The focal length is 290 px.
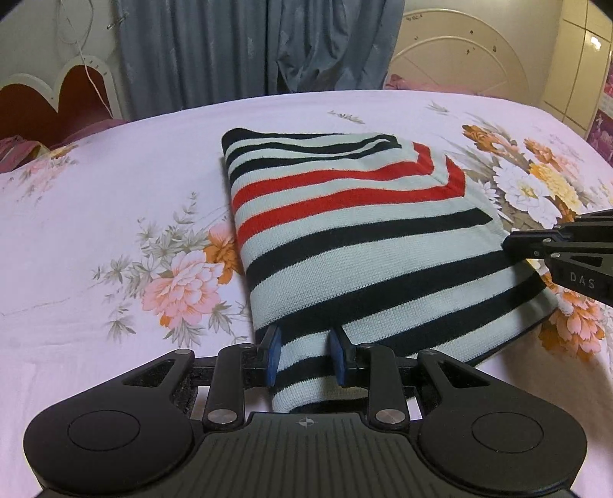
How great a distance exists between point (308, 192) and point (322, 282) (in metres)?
0.079

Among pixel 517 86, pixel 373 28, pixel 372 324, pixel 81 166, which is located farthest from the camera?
pixel 517 86

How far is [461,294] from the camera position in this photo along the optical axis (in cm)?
15.3

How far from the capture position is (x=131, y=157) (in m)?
0.300

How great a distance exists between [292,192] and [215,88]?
1352 millimetres

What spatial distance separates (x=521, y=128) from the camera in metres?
0.454

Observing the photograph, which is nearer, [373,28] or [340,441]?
[340,441]

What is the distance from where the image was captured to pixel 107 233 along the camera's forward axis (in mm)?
206

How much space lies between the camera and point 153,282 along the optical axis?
0.580 ft

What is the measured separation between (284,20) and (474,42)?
50.60 inches

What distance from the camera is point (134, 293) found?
17.0cm

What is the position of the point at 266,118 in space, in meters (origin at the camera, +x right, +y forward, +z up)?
(-0.061, 0.376, 0.209)

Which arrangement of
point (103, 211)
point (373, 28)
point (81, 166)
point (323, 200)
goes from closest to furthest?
point (323, 200)
point (103, 211)
point (81, 166)
point (373, 28)

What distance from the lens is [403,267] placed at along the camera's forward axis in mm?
153

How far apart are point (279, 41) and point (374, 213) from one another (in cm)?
137.8

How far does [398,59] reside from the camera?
4.322 feet

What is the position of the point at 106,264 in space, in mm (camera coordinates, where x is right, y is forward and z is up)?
(-157, 183, -1)

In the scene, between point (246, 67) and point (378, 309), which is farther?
point (246, 67)

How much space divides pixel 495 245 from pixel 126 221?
30.4 centimetres

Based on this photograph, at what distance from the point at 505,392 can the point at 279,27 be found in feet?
4.965

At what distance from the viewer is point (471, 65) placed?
54.33 inches

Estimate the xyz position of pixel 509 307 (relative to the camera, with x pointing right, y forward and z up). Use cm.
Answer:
(13.0, 15.3, -2.9)
